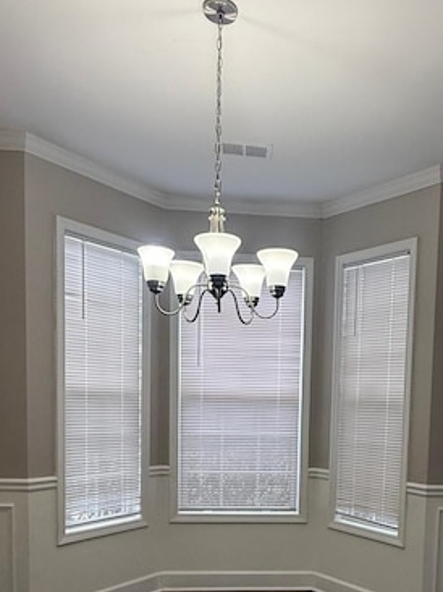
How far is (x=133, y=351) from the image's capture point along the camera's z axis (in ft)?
14.1

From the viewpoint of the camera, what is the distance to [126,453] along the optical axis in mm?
4156

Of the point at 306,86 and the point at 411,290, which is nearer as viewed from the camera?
the point at 306,86

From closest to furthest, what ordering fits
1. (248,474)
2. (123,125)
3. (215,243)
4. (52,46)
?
1. (215,243)
2. (52,46)
3. (123,125)
4. (248,474)

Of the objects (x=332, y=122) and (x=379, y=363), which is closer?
(x=332, y=122)

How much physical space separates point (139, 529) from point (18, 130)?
261 centimetres

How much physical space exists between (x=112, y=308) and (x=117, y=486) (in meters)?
1.23

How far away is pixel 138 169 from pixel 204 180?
0.43m

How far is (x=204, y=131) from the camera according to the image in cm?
361

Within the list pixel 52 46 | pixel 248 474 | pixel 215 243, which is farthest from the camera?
pixel 248 474

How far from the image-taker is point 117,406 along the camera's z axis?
13.6 ft

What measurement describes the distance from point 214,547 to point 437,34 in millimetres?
3501

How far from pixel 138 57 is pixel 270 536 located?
317 cm

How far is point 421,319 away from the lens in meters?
3.72

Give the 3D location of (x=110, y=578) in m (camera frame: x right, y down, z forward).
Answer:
(-0.79, 1.97, 3.87)

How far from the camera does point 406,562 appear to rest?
137 inches

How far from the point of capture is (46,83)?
327 cm

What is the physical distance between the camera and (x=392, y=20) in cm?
249

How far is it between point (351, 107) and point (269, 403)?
2140mm

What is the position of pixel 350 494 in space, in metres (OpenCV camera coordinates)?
(0.94, 1.45, 4.02)

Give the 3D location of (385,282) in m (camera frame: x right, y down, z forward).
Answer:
(1.14, -0.08, 4.06)

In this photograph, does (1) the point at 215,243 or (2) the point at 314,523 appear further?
(2) the point at 314,523

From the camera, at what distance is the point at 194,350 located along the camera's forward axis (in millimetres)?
4475
